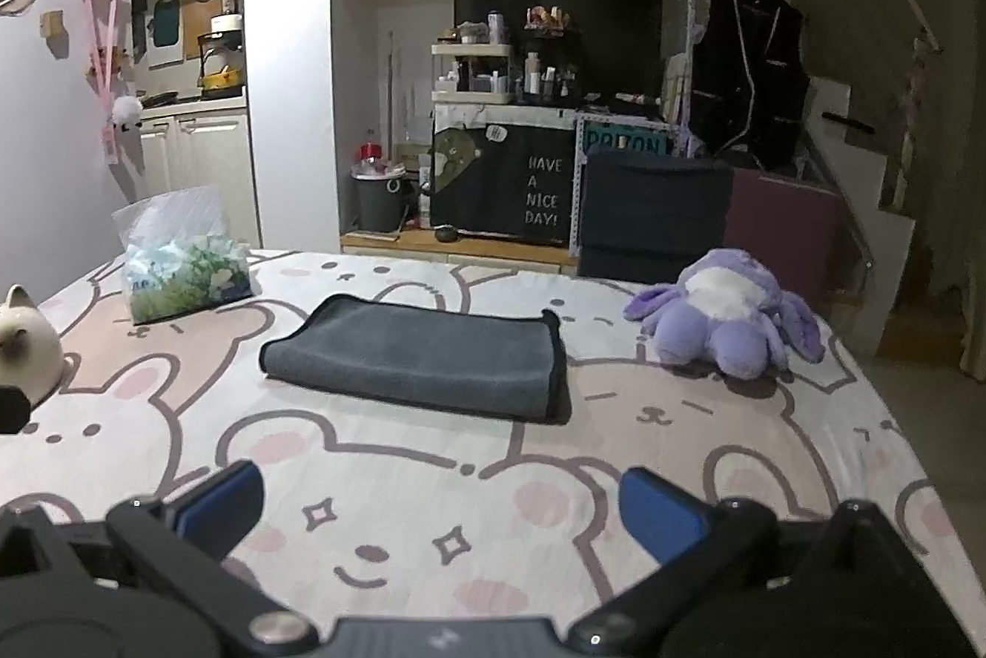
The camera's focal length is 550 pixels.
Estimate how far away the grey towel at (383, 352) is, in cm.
57.0
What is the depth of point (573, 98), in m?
2.083
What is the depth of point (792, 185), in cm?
163.4
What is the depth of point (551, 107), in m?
2.083
